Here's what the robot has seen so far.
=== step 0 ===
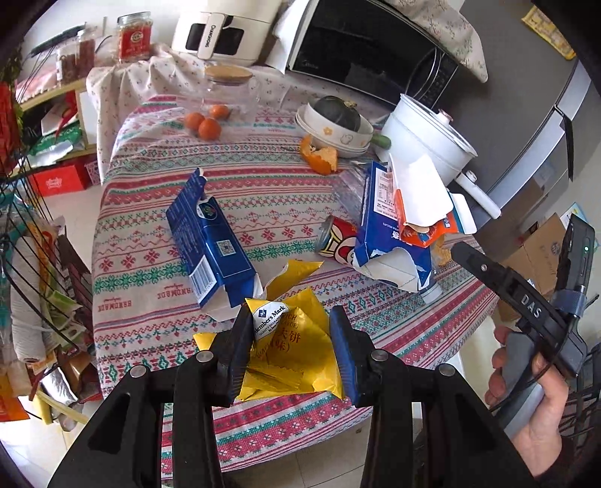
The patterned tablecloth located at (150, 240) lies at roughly 0.228 metres from the camera.
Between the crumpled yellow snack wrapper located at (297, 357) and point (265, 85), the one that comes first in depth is the crumpled yellow snack wrapper located at (297, 357).
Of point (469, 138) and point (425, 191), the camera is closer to point (425, 191).
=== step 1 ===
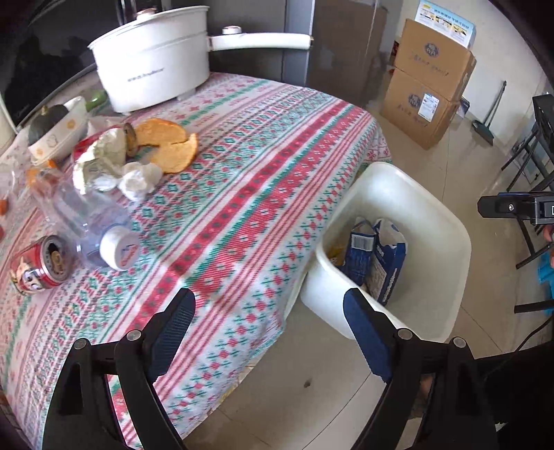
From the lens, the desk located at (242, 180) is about 0.201 metres away.
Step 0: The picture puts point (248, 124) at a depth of 0.424 metres.
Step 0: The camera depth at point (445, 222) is 0.219 metres.
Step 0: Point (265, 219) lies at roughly 0.298 metres from the camera.
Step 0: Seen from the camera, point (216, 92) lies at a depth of 0.294 metres.
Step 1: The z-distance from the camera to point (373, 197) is 0.351 metres.
